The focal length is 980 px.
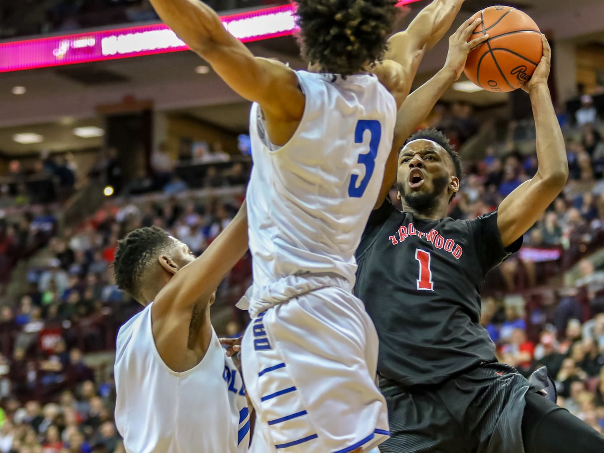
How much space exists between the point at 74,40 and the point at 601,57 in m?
11.8

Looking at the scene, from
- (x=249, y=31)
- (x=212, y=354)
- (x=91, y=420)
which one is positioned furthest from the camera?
(x=249, y=31)

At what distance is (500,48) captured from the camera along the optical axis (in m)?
4.12

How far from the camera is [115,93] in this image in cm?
2476

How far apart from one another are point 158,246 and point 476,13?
1.80 meters

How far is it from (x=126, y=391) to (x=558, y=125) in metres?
2.07

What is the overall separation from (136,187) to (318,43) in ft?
65.0

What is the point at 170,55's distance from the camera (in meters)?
21.6

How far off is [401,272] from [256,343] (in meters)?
1.27

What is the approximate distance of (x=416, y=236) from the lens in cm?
419

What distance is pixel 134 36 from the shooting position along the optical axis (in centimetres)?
2059

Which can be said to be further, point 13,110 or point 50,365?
point 13,110

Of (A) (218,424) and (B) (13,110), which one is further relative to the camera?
(B) (13,110)

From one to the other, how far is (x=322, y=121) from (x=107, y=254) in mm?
16598

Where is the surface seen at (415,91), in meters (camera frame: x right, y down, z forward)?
(0.42, -0.50, 3.62)

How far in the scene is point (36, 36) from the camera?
2167cm

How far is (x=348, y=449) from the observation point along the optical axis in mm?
2864

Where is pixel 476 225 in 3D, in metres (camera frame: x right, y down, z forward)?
(0.76, 0.00, 4.24)

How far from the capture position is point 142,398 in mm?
3516

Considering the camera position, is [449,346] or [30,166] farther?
[30,166]

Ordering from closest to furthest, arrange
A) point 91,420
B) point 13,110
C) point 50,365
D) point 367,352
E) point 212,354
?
point 367,352, point 212,354, point 91,420, point 50,365, point 13,110

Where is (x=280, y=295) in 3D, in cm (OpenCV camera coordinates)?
(-6, 20, 290)

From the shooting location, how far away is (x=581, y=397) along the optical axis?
890 centimetres
